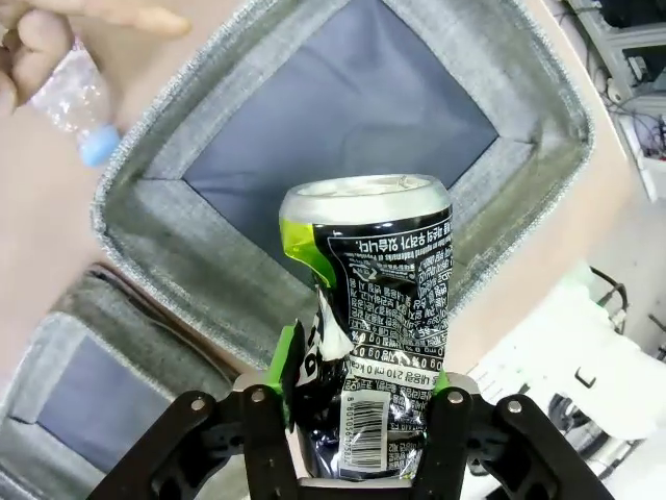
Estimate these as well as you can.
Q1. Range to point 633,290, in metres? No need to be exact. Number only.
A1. 1.56

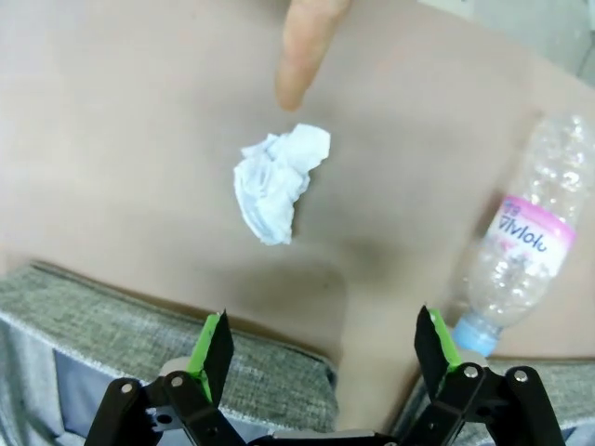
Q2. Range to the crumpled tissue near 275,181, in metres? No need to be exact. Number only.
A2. 0.17

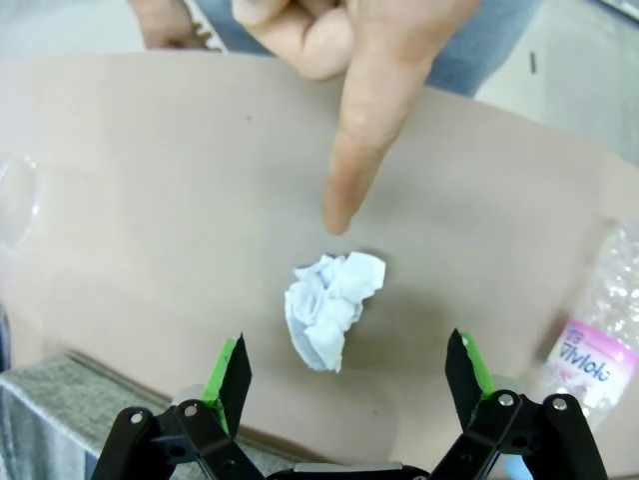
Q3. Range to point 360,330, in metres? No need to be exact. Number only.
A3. 0.21

